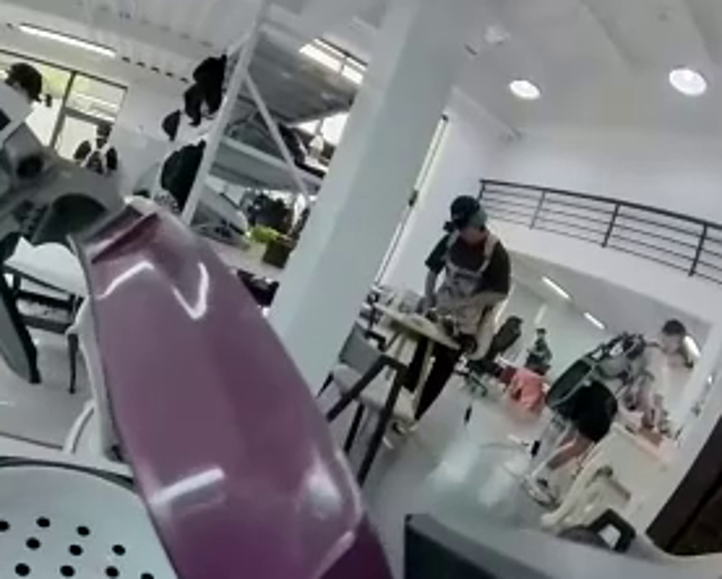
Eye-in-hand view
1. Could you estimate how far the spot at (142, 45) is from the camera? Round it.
About 3.6 m
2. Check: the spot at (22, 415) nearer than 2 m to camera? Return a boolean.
True
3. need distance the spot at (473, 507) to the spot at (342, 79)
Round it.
About 2.4 m
